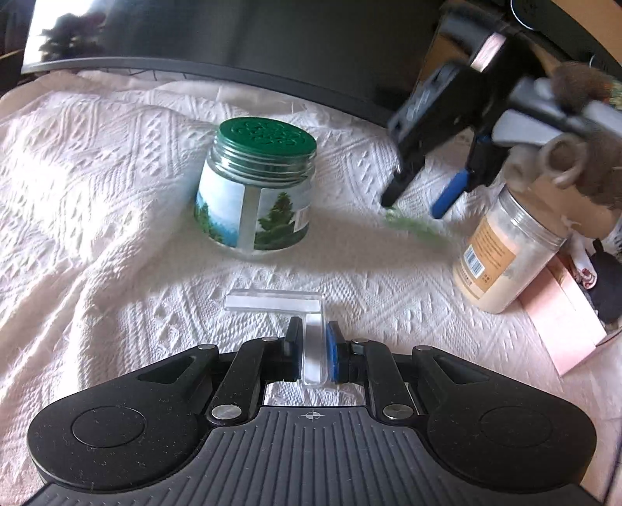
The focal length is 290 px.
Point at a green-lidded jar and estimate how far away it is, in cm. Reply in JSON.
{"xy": [253, 195], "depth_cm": 15.5}
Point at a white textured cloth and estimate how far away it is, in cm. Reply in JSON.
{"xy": [113, 281], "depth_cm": 13.9}
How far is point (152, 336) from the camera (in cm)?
13.3
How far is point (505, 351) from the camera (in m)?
0.20
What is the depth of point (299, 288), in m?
0.19
